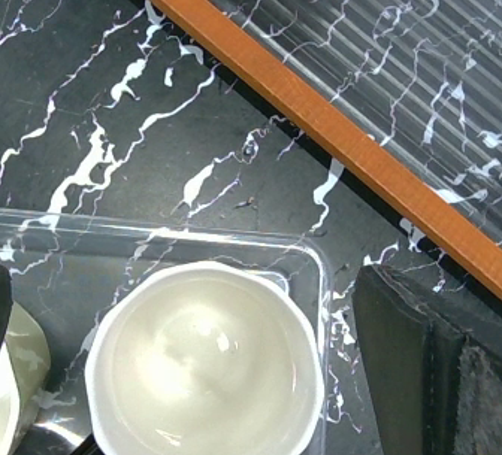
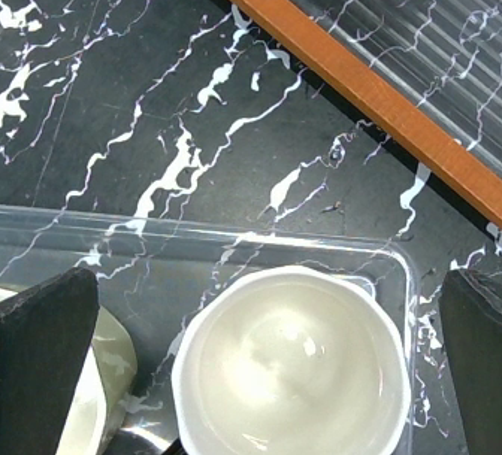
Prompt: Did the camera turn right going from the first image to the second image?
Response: no

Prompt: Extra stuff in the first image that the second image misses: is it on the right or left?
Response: right

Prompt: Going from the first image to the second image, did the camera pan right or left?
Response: left

